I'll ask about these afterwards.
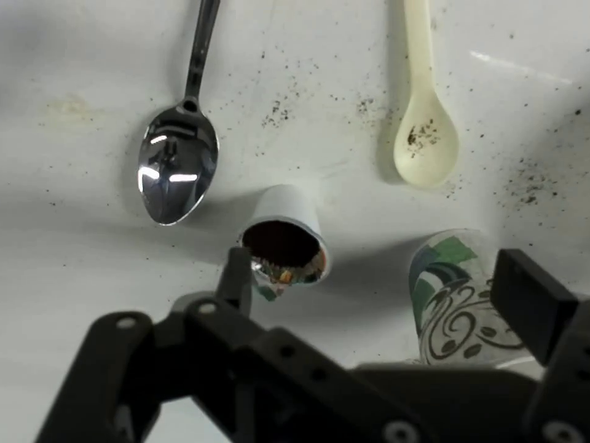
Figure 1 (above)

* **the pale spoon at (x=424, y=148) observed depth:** 25.5 centimeters
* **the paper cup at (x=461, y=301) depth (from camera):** 23.0 centimeters
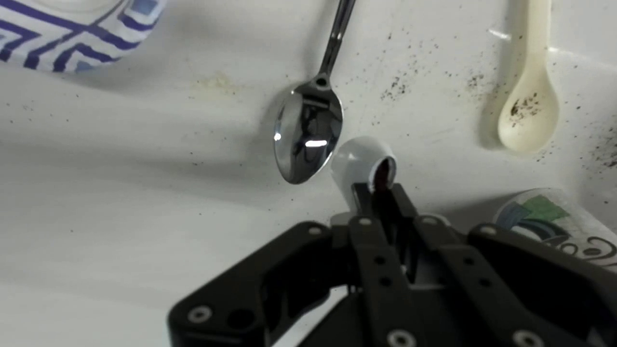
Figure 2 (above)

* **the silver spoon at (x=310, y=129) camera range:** 20.5 centimeters
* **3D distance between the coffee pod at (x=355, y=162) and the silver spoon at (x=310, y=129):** 4.2 centimeters
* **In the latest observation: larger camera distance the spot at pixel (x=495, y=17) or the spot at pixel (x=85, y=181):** the spot at pixel (x=85, y=181)
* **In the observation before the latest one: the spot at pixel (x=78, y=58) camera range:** 22.9 centimeters
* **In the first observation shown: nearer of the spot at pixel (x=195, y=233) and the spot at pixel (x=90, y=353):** the spot at pixel (x=90, y=353)
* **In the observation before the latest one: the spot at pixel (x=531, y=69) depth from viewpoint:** 23.5 centimeters
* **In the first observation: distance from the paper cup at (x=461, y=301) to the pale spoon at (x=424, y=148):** 8.6 centimeters
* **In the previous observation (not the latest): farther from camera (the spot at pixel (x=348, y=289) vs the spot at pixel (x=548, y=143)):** the spot at pixel (x=348, y=289)
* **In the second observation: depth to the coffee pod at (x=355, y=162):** 17.5 centimeters
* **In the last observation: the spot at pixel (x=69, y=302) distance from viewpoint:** 35.9 centimeters
